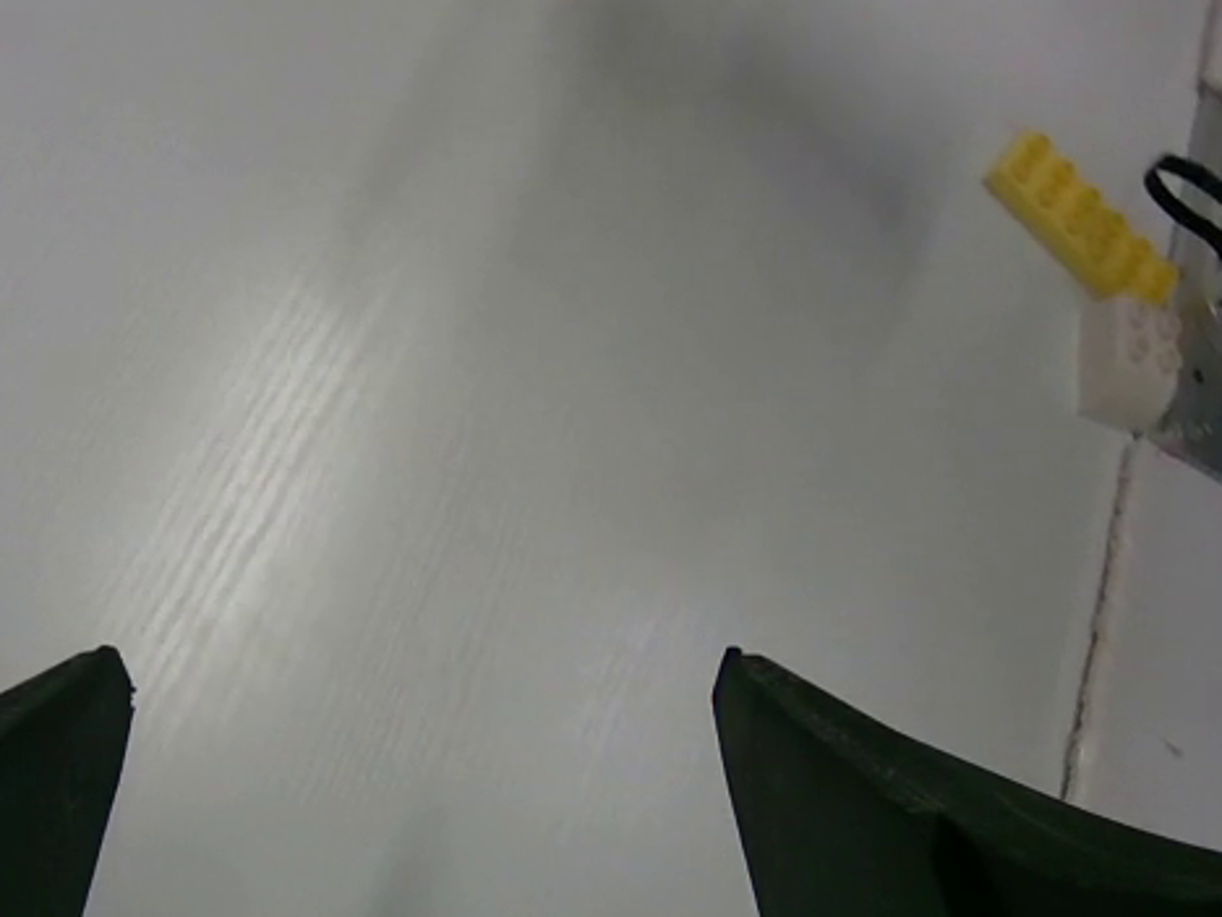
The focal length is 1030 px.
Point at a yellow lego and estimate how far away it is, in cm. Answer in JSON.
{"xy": [1032, 181], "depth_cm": 43.3}
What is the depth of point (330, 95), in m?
0.350
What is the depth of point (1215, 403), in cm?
43.4
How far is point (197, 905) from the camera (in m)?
0.283
